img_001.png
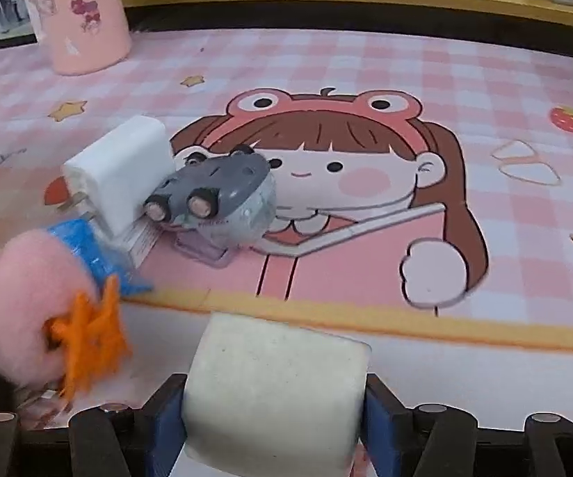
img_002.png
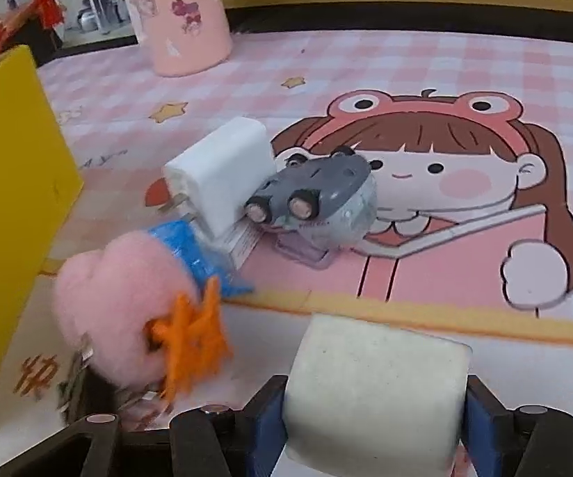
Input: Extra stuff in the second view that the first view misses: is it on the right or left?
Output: left
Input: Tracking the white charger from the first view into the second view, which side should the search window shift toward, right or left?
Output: right
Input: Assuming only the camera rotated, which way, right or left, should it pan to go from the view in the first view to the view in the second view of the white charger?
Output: left
